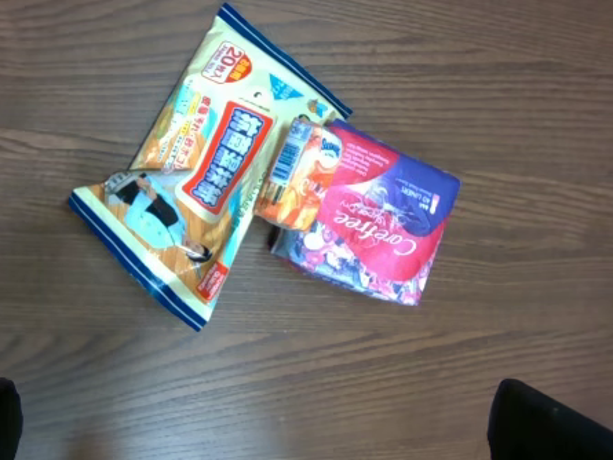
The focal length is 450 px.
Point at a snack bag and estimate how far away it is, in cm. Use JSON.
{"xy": [170, 211], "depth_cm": 33.6}
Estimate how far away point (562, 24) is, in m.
0.455
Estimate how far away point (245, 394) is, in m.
0.407
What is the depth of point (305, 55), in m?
0.395
